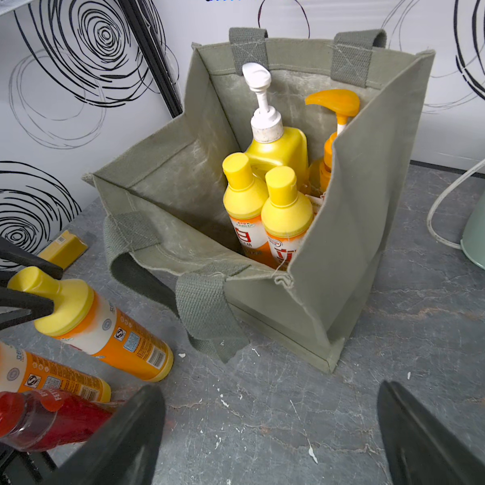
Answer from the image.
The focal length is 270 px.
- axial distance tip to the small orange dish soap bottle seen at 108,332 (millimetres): 157
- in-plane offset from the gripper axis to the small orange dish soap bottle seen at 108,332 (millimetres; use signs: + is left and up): [176, -124]
